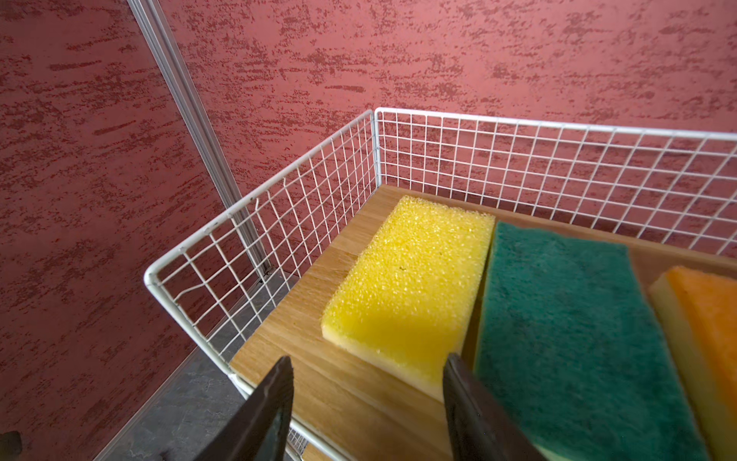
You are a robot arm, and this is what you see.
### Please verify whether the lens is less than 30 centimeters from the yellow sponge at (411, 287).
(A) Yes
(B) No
A

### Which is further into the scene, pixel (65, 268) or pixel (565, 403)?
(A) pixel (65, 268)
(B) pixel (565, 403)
A

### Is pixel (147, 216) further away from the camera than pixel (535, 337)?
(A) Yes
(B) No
A

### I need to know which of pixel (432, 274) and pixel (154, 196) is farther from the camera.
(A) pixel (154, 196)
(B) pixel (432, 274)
A

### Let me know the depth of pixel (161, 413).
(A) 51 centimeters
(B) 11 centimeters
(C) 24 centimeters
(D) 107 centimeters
A

